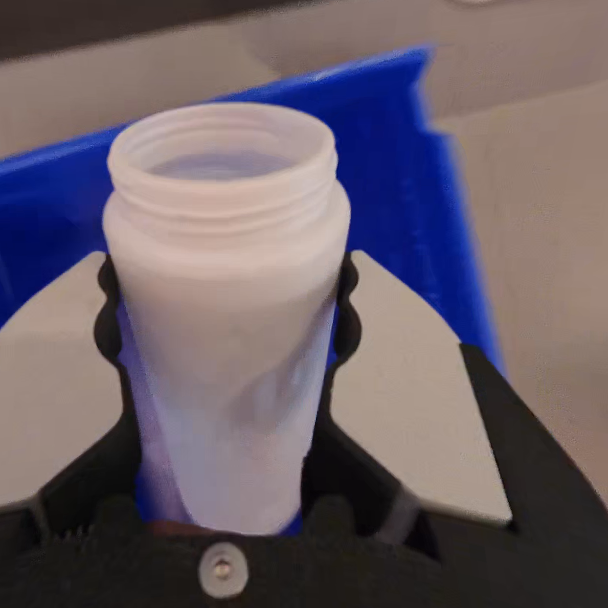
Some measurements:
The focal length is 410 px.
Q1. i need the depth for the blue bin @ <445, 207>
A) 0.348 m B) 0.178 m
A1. B

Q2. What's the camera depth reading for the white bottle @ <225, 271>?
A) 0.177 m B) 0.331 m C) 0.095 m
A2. C

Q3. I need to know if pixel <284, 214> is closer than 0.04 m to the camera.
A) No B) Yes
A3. A

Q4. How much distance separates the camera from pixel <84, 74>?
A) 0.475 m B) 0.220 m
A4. B

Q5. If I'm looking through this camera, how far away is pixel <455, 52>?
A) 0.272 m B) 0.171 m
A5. A

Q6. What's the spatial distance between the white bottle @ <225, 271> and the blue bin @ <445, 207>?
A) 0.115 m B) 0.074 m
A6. A

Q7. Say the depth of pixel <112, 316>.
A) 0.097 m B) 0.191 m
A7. A

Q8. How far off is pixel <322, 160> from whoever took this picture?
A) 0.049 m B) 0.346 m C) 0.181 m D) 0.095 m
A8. D

